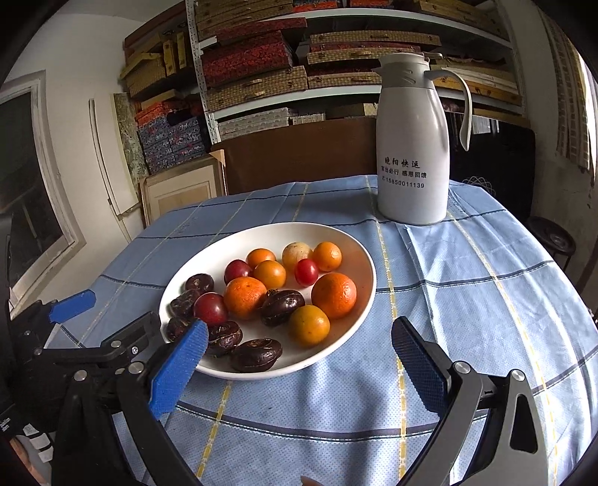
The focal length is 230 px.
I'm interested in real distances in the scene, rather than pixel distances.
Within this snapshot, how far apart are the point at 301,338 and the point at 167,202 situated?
4.521 ft

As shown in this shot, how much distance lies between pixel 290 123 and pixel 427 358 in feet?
4.074

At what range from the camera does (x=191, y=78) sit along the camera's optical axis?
1.029 meters

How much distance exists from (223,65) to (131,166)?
35.54 inches

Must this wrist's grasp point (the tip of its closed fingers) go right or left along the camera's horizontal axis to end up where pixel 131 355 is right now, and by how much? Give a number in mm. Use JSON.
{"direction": "left", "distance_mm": 95}

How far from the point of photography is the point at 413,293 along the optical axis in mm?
241

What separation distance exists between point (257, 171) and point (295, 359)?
113.3 centimetres

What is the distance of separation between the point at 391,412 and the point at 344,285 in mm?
122

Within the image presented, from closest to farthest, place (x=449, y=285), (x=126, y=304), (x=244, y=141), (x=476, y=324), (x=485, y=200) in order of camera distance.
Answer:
(x=476, y=324)
(x=449, y=285)
(x=126, y=304)
(x=485, y=200)
(x=244, y=141)

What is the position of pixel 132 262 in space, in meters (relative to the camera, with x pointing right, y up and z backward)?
(-0.380, -0.018, -0.419)

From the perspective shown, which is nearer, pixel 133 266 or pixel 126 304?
pixel 126 304

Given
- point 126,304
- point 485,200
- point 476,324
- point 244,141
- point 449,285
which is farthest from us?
point 244,141

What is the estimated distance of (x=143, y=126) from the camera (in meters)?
1.110

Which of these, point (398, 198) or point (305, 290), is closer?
point (305, 290)

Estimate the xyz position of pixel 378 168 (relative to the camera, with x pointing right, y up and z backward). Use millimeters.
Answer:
(140, 157, -381)

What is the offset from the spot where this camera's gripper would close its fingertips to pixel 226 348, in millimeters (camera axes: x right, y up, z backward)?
(-67, -46, -54)

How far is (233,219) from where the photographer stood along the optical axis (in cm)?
50.6

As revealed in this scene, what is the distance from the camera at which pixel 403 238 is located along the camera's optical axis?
1.083 feet

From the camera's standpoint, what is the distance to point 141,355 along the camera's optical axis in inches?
8.66

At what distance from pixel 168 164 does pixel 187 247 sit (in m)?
1.197

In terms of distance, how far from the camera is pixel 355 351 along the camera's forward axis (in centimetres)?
19.9

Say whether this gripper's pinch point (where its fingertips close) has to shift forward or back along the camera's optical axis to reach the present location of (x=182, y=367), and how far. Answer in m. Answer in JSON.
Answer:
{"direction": "back", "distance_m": 0.051}

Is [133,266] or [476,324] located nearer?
[476,324]

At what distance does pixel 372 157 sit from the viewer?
1.048 metres

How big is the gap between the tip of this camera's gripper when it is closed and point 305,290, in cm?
14.1

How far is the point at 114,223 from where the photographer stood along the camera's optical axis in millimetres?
1073

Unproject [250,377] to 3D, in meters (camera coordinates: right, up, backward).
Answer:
(-0.037, -0.092, -0.151)
